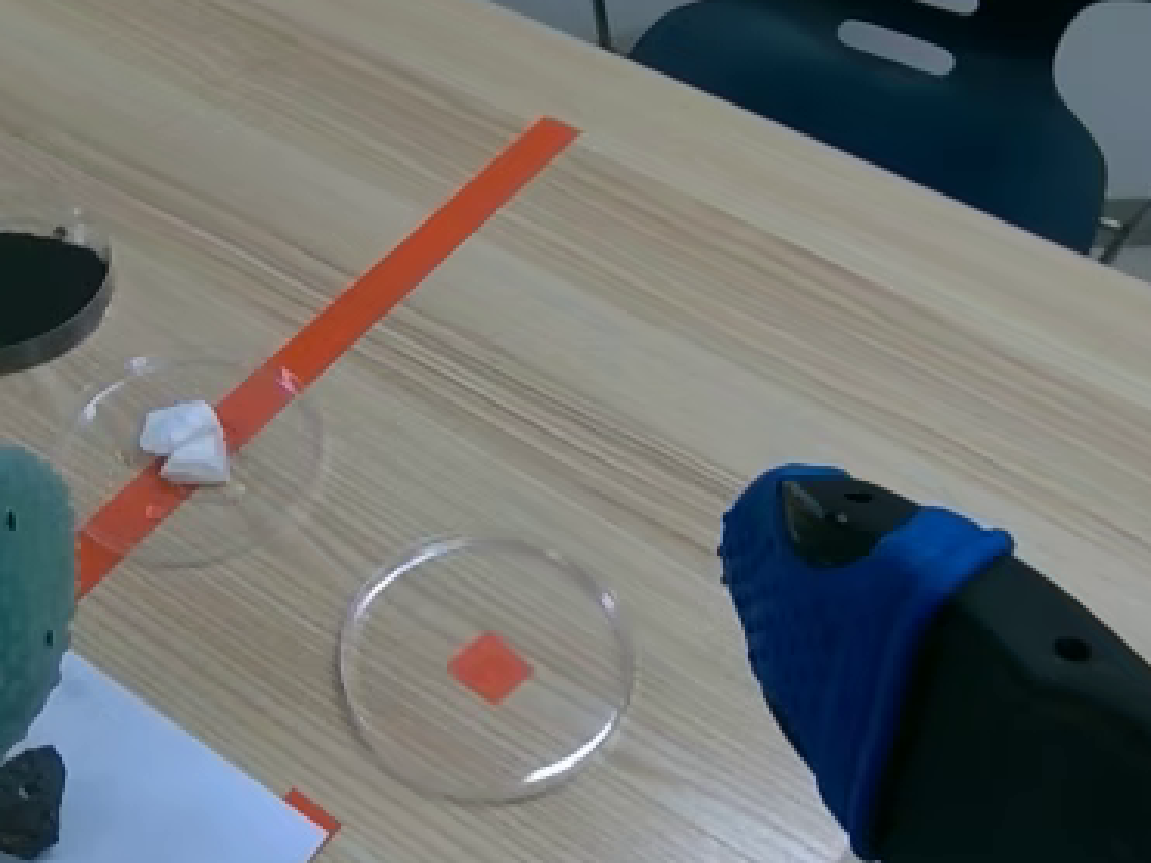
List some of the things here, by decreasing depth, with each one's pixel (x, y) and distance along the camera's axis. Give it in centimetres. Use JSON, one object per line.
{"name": "clear petri dish", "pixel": [277, 476], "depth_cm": 42.3}
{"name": "white stone", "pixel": [165, 429], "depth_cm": 41.8}
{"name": "white stone", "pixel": [203, 460], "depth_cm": 41.1}
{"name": "orange tape strip", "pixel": [125, 519], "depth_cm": 40.8}
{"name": "orange tape strip", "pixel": [488, 665], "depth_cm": 38.4}
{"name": "clear petri dish", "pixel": [473, 668], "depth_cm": 38.3}

